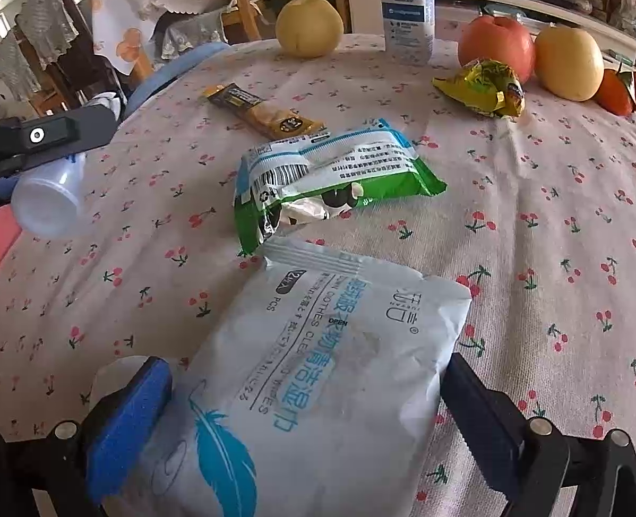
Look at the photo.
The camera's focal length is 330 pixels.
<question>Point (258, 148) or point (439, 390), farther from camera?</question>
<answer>Point (258, 148).</answer>
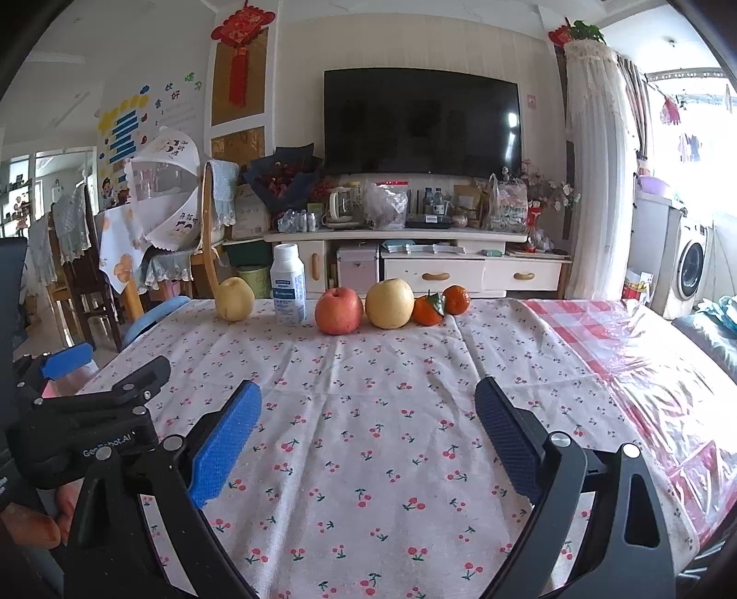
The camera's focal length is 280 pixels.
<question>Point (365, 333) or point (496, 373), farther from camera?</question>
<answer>Point (365, 333).</answer>
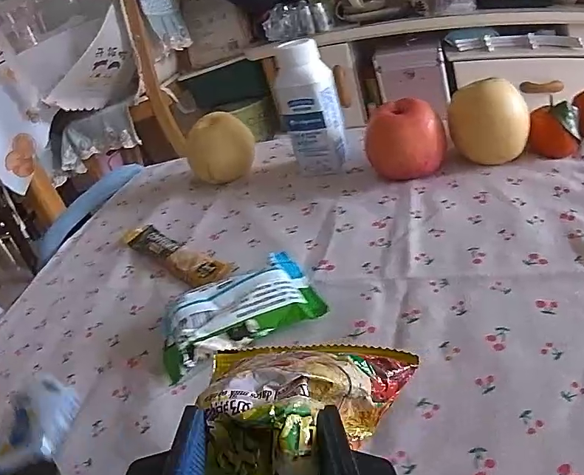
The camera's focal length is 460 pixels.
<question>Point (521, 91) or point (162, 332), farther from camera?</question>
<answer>Point (521, 91).</answer>
